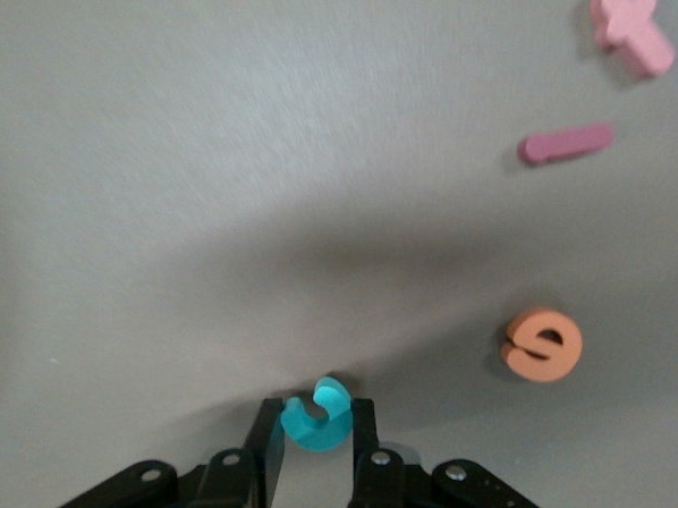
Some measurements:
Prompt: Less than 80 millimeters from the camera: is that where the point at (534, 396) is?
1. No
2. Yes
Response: 1

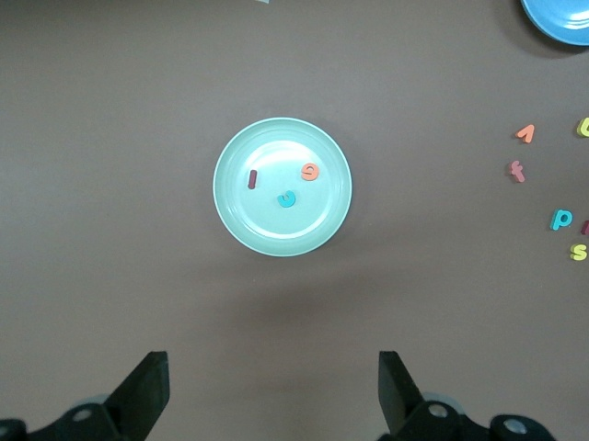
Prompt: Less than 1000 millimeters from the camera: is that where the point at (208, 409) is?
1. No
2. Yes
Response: 2

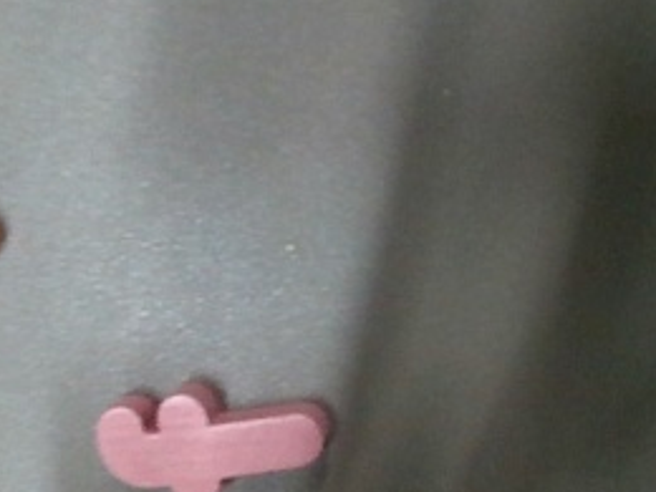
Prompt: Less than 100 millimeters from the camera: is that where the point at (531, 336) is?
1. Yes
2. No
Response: 2

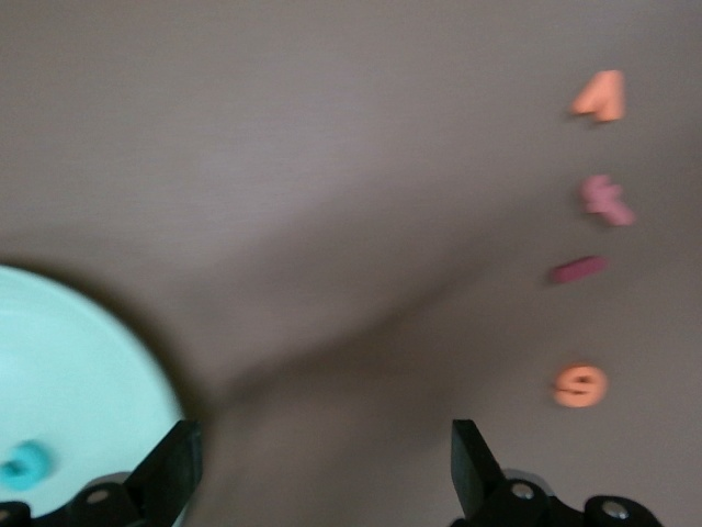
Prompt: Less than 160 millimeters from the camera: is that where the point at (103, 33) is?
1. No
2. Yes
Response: 1

